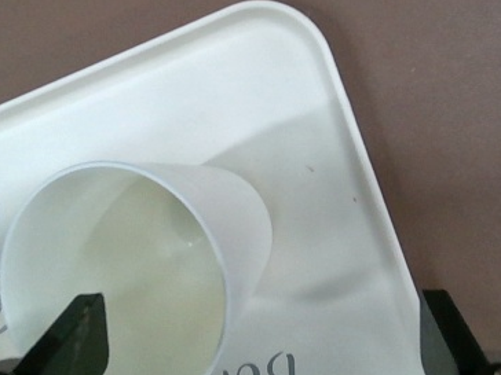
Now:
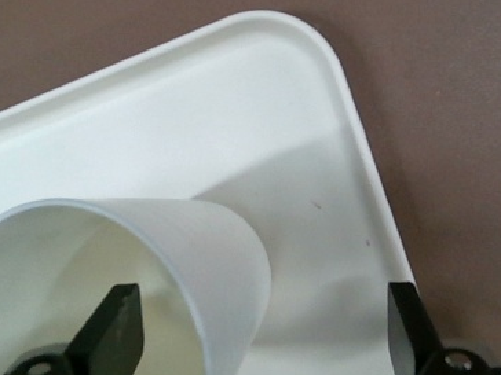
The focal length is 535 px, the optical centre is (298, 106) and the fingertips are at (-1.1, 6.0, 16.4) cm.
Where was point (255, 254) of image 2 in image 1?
[258, 210]
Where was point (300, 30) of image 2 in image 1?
[293, 17]
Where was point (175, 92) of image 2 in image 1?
[183, 73]
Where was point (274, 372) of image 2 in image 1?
[275, 313]
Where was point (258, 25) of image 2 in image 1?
[255, 13]
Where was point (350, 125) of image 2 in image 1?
[338, 100]
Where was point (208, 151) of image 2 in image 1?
[214, 124]
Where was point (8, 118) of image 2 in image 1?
[33, 99]
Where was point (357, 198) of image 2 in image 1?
[345, 163]
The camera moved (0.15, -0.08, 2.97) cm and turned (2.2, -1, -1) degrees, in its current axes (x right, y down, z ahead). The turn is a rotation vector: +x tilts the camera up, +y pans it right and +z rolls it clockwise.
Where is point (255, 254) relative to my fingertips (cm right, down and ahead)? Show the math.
Match in image 1: (258, 210)
Lens distortion: small
With the camera's turn undone = (258, 210) rotated by (-2.2, 1, 1) degrees = (265, 231)
Disparity in y = 231 - 254 = -23 px
Pixels from centre = 231 - 106 = 125 px
Depth = (focal length * move down - pixels from centre * move ahead) / disparity = (535 * (-0.08) - 125 * 2.97) / (-23) = (-42.8 - 371.25) / (-23) = -414.05 / (-23) = 18.0 cm
Right of the camera = (x - centre x) * depth / focal length = (255 - 298) * 18.0 / 535 = -1.4 cm
Down from the camera = (y - centre y) * depth / focal length = (254 - 106) * 18.0 / 535 = 5.0 cm
From the fingertips = (right, down, depth) - fingertips = (-1.4, 5.0, 18.0) - (-1.1, 6.0, 16.4) = (-0.3, -1.0, 1.6) cm
Would closing now pinch that exact spot? no
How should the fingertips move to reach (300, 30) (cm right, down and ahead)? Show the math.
Match in image 1: (293, 17)
Lens distortion: small
With the camera's turn undone = (293, 17) rotated by (-2.2, 1, 1) degrees = (304, 38)
Disparity in y = 38 - 30 = 8 px, too small to triangulate
Depth ≈ 19.4 cm
Right of the camera = (x - centre x) * depth / focal length = (300 - 298) * 19.4 / 535 = 0.1 cm
Down from the camera = (y - centre y) * depth / focal length = (30 - 106) * 19.4 / 535 = -2.8 cm
From the fingertips = (right, down, depth) - fingertips = (0.1, -2.8, 19.4) - (-1.1, 6.0, 16.4) = (1.2, -8.8, 3.0) cm
Would closing now pinch that exact spot? no
